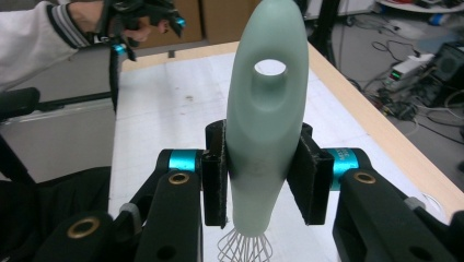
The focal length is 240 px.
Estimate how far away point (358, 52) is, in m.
1.964
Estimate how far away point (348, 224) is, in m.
0.070
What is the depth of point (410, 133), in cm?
134.6
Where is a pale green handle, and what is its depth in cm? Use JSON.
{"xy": [266, 96], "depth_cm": 7.4}
